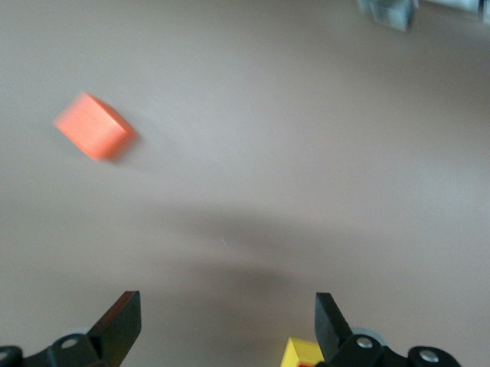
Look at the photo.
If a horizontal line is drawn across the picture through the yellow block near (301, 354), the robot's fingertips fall above it.
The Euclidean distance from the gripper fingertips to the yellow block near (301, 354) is 10.4 inches.
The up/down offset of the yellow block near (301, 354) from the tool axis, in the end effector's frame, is 6.5 inches down.
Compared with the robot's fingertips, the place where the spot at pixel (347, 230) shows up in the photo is higher.
